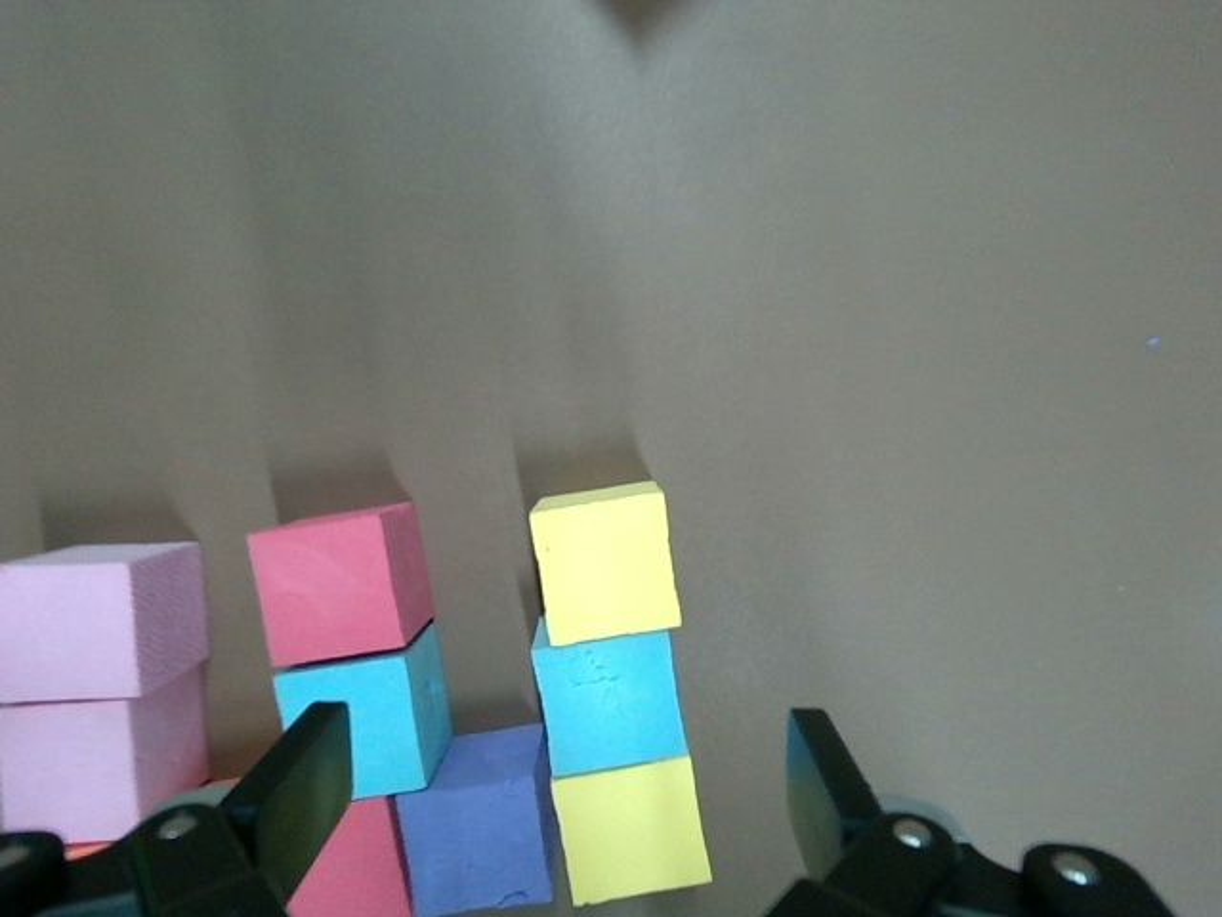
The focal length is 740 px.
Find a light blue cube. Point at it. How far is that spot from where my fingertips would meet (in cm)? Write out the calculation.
Where the fingertips would meet: at (570, 746), depth ≈ 16.4 cm
Light blue cube: at (396, 698), depth ≈ 32.1 cm
Ahead = object depth - fingertip depth = 32.1 - 16.4 = 15.7 cm
Right of the fingertips ≈ -8.6 cm
Down from the fingertips ≈ 3.9 cm
Total distance = √(ahead² + right² + down²) = √(15.7² + (-8.6)² + 3.9²) = 18.3 cm
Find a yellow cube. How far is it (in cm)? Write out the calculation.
Pixel: (631, 820)
Edge pixels: (563, 842), (699, 818)
Size in the image = √((699 - 563)² + (842 - 818)²) = 138 px
Actual size ≈ 6.0 cm
Depth = focal length · actual size / size in the image = 740 · 6.0 / 138 = 32.2 cm
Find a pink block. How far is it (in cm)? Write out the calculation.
Pixel: (340, 581)
Edge pixels: (259, 602), (426, 570)
Size in the image = √((426 - 259)² + (602 - 570)²) = 170 px
Actual size ≈ 7.6 cm
Depth = focal length · actual size / size in the image = 740 · 7.6 / 170 = 33.1 cm
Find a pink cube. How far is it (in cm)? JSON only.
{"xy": [86, 765], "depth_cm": 32.1}
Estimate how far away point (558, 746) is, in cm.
32.3
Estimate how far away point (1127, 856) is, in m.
0.392
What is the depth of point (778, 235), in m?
0.373
